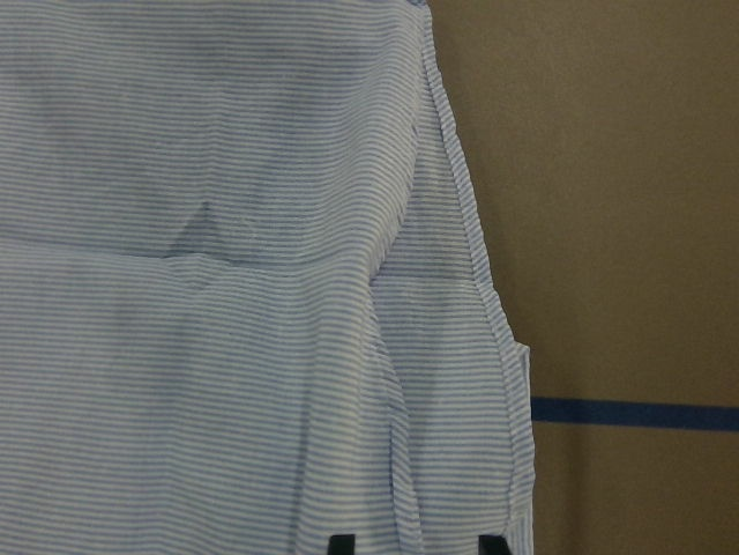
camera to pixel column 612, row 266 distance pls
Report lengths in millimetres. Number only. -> 222
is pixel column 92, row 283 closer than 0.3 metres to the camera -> yes
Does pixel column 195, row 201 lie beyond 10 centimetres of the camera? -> yes
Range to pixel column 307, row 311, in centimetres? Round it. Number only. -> 20
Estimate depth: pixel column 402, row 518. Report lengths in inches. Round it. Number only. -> 7
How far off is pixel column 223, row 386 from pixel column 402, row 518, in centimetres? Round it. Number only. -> 8
